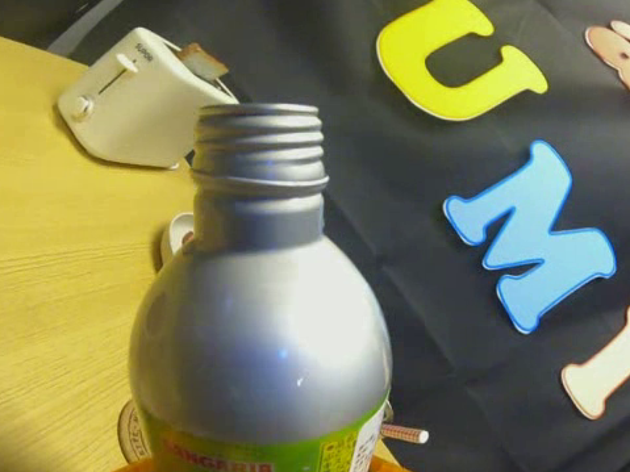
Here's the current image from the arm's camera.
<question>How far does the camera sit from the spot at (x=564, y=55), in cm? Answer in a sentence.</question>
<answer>In this image, the depth of the spot at (x=564, y=55) is roughly 74.4 cm.</answer>
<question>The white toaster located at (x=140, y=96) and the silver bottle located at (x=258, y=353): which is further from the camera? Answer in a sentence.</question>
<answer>Of the white toaster located at (x=140, y=96) and the silver bottle located at (x=258, y=353), the one farther from the camera is the white toaster.</answer>
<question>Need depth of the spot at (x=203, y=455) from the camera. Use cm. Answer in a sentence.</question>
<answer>In camera coordinates, the spot at (x=203, y=455) has a depth of 7.8 cm.</answer>
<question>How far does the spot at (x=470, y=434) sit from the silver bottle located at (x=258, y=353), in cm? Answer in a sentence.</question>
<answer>Between the silver bottle located at (x=258, y=353) and the spot at (x=470, y=434), the distance is 86.0 cm.</answer>
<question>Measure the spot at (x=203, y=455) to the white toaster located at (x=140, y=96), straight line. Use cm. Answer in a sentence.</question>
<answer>A straight line from the spot at (x=203, y=455) to the white toaster located at (x=140, y=96) would be 50.5 cm long.</answer>
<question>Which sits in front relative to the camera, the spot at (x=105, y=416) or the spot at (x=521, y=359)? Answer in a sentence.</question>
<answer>Of the two, the spot at (x=105, y=416) and the spot at (x=521, y=359), the one nearest the camera is the spot at (x=105, y=416).</answer>
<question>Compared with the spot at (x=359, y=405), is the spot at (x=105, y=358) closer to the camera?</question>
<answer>Nope.</answer>
